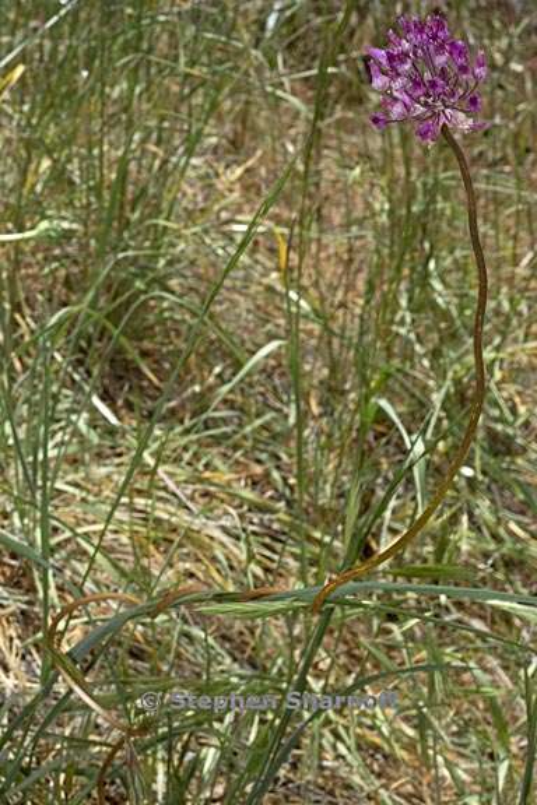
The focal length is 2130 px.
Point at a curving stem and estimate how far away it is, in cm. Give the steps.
Position in the image: (476, 401)
Opposite edges: (316, 611), (459, 146)
Span in the image = √((459 − 316)² + (611 − 146)²) = 486 px
Real span ≈ 20.9 cm
Distance from the camera = focal length × real span / span in the image = 2130 × 20.9 / 486 = 91.6 cm
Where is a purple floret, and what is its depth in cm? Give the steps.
Position in the image: (427, 78)
Opposite edges: (395, 31), (463, 130)
Span in the image = √((463 − 395)² + (130 − 31)²) = 120 px
Real span ≈ 4.9 cm
Distance from the camera = focal length × real span / span in the image = 2130 × 4.9 / 120 = 87.0 cm
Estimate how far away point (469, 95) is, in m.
0.863
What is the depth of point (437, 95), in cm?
85.9
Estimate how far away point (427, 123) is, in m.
0.859
